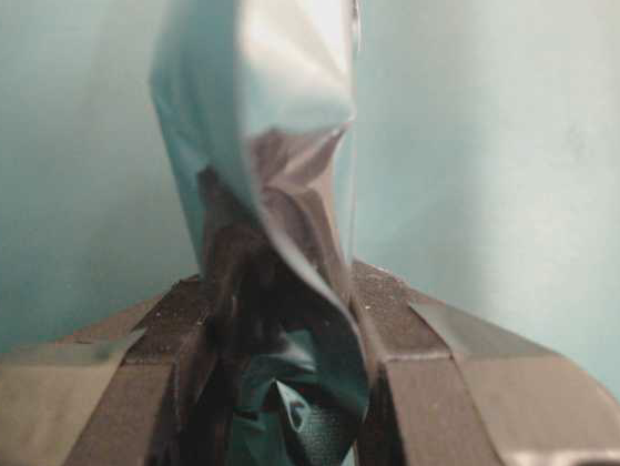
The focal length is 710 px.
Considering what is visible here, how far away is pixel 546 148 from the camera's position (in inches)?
7.14

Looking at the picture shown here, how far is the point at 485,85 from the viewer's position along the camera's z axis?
189mm

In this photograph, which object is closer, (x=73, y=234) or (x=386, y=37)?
(x=73, y=234)

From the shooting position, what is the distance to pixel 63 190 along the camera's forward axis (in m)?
0.161

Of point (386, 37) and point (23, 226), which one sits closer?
point (23, 226)

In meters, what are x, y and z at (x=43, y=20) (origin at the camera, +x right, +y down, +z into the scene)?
(-0.070, -0.056, 0.184)

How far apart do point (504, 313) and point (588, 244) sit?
0.029m

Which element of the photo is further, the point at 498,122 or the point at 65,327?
the point at 498,122

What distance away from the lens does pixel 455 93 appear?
187mm

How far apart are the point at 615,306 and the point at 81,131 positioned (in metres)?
0.132

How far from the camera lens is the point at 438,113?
0.184 meters

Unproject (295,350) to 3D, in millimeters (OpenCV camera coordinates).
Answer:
(-2, 18, 111)

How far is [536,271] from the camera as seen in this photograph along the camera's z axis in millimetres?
165

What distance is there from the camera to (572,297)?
0.162 metres

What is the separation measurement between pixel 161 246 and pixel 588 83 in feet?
0.404

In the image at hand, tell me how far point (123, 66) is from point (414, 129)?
76 millimetres

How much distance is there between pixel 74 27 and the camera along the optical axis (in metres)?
0.184

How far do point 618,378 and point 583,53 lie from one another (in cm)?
9.4

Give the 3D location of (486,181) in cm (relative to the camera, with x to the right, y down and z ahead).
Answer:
(4.4, -1.3, 17.5)

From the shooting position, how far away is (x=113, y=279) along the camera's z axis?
0.153 meters

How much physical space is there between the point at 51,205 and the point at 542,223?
11.5 cm
